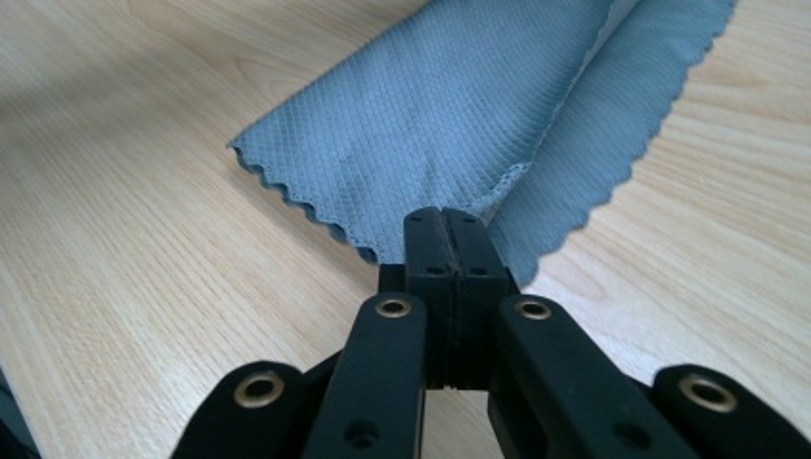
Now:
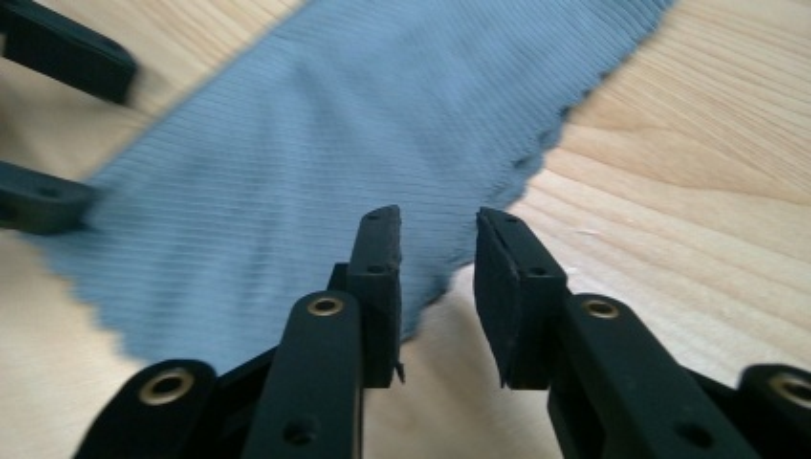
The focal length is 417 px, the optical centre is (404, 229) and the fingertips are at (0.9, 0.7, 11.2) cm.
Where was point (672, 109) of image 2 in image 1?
[782, 70]
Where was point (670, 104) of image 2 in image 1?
[779, 66]
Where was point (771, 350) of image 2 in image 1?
out of view
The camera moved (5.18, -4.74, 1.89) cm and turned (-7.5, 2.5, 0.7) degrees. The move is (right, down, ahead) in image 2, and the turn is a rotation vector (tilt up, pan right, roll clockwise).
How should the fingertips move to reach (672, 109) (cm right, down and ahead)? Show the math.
Match in image 1: (782, 70)
Lens distortion: small
Without the rotation = (782, 70) rotated by (7.5, -2.5, -0.7) degrees = (769, 7)
Disparity in y = 7 - 109 = -102 px
Pixels from centre = 7 - 229 = -222 px
Depth = (focal length × move down - pixels from centre × move ahead) / disparity = (417 × (-4.74) - (-222) × 1.89) / (-102) = (-1976.58 - (-419.58)) / (-102) = -1557 / (-102) = 15.3 cm
Right of the camera = (x - centre x) × depth / focal length = (672 - 404) × 15.3 / 417 = 9.8 cm
Down from the camera = (y - centre y) × depth / focal length = (109 - 229) × 15.3 / 417 = -4.4 cm
Offset = (right, down, depth) - fingertips = (9.8, -4.4, 15.3) - (0.9, 0.7, 11.2) = (8.9, -5.1, 4.1) cm
Would the fingertips close on that exact spot? no
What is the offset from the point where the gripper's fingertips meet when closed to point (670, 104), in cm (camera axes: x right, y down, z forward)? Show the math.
Match in image 1: (779, 66)
Lens distortion: small
Without the rotation = (779, 66) rotated by (7.5, -2.5, -0.7) degrees = (767, 2)
Disparity in y = 2 - 104 = -102 px
Pixels from centre = 2 - 229 = -227 px
Depth = (focal length × move down - pixels from centre × move ahead) / disparity = (417 × (-4.74) - (-227) × 1.89) / (-102) = (-1976.58 - (-429.03)) / (-102) = -1547.55 / (-102) = 15.2 cm
Right of the camera = (x - centre x) × depth / focal length = (670 - 404) × 15.2 / 417 = 9.7 cm
Down from the camera = (y - centre y) × depth / focal length = (104 - 229) × 15.2 / 417 = -4.6 cm
Offset = (right, down, depth) - fingertips = (9.7, -4.6, 15.2) - (0.9, 0.7, 11.2) = (8.8, -5.3, 4.0) cm
Would the fingertips close on that exact spot? no
